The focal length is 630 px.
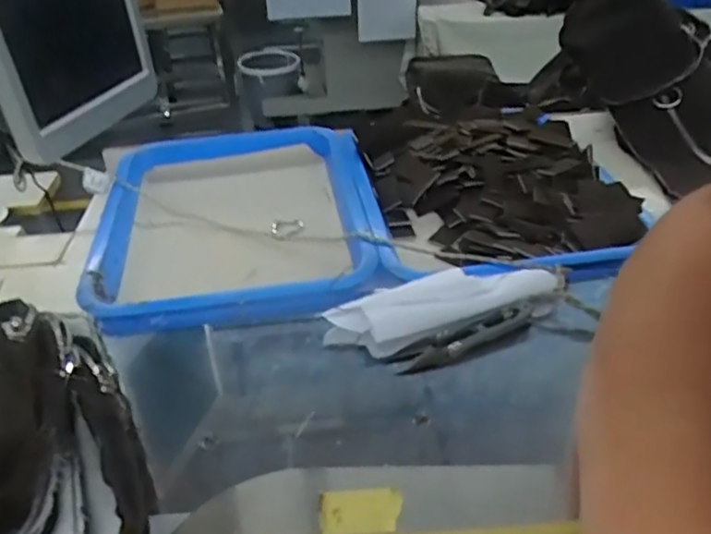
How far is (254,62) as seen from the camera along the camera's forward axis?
2.441 metres

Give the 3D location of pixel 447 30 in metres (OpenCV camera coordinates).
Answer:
(0.292, -0.752, 2.003)

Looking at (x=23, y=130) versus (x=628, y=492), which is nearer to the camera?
(x=628, y=492)

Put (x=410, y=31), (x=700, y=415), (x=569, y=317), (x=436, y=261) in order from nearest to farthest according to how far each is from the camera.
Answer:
1. (x=700, y=415)
2. (x=569, y=317)
3. (x=436, y=261)
4. (x=410, y=31)

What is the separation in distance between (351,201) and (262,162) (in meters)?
0.159

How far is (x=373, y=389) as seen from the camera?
1.265 feet

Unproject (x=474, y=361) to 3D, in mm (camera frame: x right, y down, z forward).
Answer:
(73, 58, 389)

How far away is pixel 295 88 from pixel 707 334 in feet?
7.658

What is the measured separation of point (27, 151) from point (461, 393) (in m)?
0.331

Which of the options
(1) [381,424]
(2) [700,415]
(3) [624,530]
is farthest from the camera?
(1) [381,424]

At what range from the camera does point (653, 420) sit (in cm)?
25.7

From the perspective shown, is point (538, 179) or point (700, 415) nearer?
point (700, 415)

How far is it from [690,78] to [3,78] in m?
0.635

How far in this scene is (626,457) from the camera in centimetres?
25.2

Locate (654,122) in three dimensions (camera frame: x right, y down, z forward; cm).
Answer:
(32.2, -15.6, 68.0)

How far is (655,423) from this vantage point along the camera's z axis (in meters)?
0.255

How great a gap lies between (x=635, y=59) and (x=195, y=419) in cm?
73.8

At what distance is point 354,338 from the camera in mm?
433

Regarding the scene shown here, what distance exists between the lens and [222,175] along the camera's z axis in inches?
25.64

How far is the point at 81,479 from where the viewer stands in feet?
0.907

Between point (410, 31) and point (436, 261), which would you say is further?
point (410, 31)

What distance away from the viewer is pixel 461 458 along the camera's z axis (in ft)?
1.102

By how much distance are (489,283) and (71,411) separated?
10.84 inches
